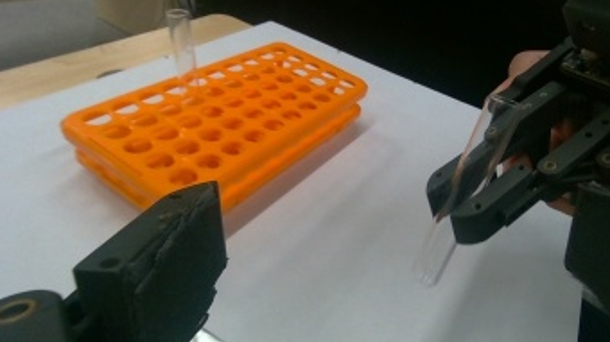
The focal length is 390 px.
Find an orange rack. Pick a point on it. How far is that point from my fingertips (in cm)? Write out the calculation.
Where the fingertips would meet: at (389, 200), depth ≈ 11.2 cm
Orange rack: at (225, 128), depth ≈ 30.9 cm
Forward = object depth - fingertip depth = 30.9 - 11.2 = 19.7 cm
Right of the fingertips ≈ -11.3 cm
Down from the fingertips ≈ -5.4 cm
Distance = √(forward² + right² + down²) = √(19.7² + (-11.3)² + (-5.4)²) = 23.3 cm
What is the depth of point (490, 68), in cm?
100.7
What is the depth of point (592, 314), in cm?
29.2
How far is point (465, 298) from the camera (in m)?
0.287
